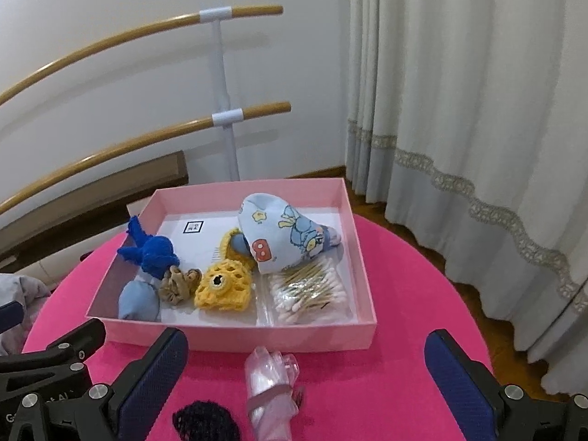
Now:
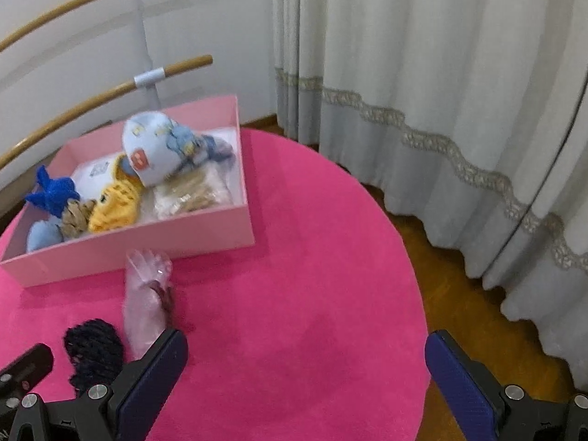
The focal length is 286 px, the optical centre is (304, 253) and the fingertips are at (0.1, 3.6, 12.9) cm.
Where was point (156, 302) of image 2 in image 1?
[287, 402]
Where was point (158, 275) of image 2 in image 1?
[288, 379]
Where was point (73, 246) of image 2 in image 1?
[189, 329]
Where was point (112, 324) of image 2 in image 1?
[227, 409]
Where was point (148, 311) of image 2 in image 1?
[277, 411]
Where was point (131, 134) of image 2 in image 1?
[252, 218]
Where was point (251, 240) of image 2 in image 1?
[367, 345]
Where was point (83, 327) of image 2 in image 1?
[198, 410]
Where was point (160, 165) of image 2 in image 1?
[282, 258]
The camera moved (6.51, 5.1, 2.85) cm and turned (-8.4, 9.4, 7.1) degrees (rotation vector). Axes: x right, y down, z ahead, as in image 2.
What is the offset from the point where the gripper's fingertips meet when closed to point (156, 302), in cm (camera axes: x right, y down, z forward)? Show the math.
In image 1: (287, 402)
Lens distortion: too large to triangulate
Depth by eye ≈ 16.9 cm
Right of the camera ≈ -9.8 cm
Down from the camera ≈ 3.3 cm
From the fingertips = (right, down, depth) - fingertips = (-9.8, 3.3, 16.9) - (0.1, 3.6, 12.9) = (-9.9, -0.3, 4.0) cm
Between the fingers? no
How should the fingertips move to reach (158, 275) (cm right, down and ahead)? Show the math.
In image 1: (288, 379)
Lens distortion: too large to triangulate
Depth by eye ≈ 18.3 cm
Right of the camera ≈ -10.4 cm
Down from the camera ≈ 1.6 cm
From the fingertips = (right, down, depth) - fingertips = (-10.4, 1.6, 18.3) - (0.1, 3.6, 12.9) = (-10.5, -2.0, 5.4) cm
Between the fingers? no
